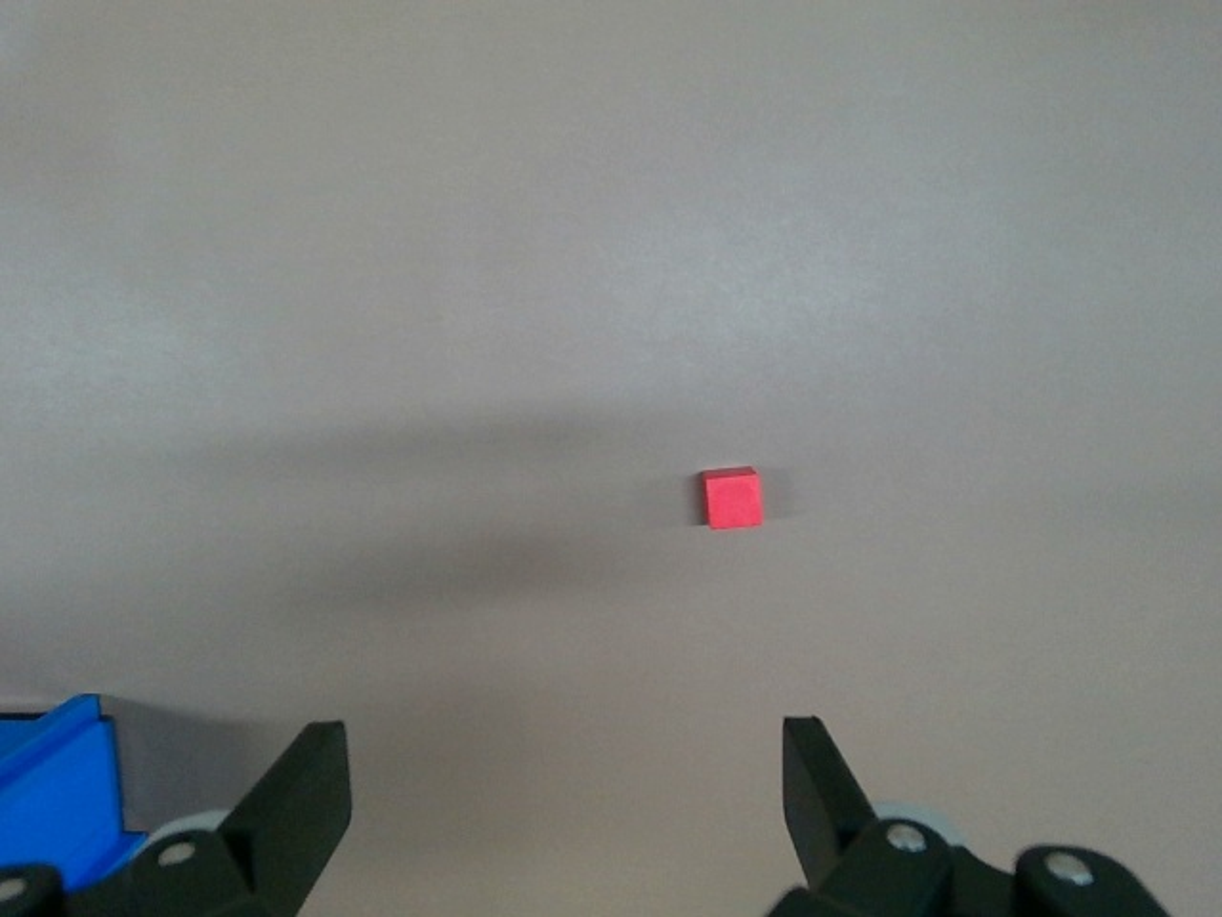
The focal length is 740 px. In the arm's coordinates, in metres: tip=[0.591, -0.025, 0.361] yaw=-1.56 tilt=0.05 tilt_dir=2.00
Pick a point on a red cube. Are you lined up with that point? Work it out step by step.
Red cube: pixel (732, 488)
Spot straight below the gripper: (620, 473)
Offset right in the image: about 0.076 m
Offset up in the image: about -0.006 m
Image right, in the arm's axes = (cos(yaw), sin(yaw)) = (cos(-1.56), sin(-1.56)) = (0.011, -1.000)
Image up, in the arm's axes = (-sin(yaw), cos(yaw)) = (1.000, 0.011)
Move = offset right * image right + offset up * image up = 0.076 * (0.011, -1.000) + (-0.006) * (1.000, 0.011) = (-0.005, -0.076) m
New position = tip + move = (0.591, -0.025) + (-0.005, -0.076) = (0.586, -0.101) m
Length of the move = sqrt((-0.005)^2 + (-0.076)^2) = 0.076 m
Lined up (within 0.02 m)? 0.076 >= 0.02, so no
